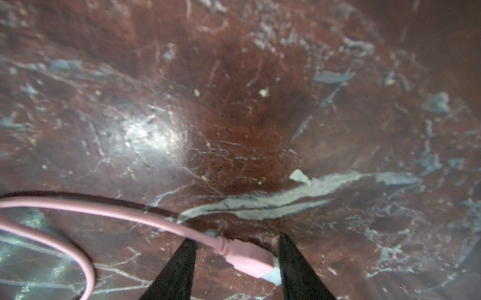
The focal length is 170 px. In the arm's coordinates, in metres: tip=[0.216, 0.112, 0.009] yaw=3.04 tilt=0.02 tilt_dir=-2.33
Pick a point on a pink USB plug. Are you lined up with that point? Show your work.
Pink USB plug: at (249, 259)
Where the gripper would land: (234, 243)
Offset right in the image ≈ 0.009 m
Offset up in the image ≈ -0.007 m
Image right, in the arm's axes = (cos(yaw), sin(yaw)) = (cos(3.04), sin(3.04)) = (-0.995, 0.101)
Image up, in the arm's axes = (-sin(yaw), cos(yaw)) = (-0.101, -0.995)
Move = offset right × image right + offset up × image up = 0.009 × (-0.995, 0.101) + (-0.007) × (-0.101, -0.995) = (-0.008, 0.008) m
New position = tip + move = (0.216, 0.112) + (-0.008, 0.008) = (0.208, 0.120) m
Length of the move = √((-0.008)² + 0.008²) = 0.011 m
Lined up (within 0.02 m)? 0.011 < 0.02, so yes
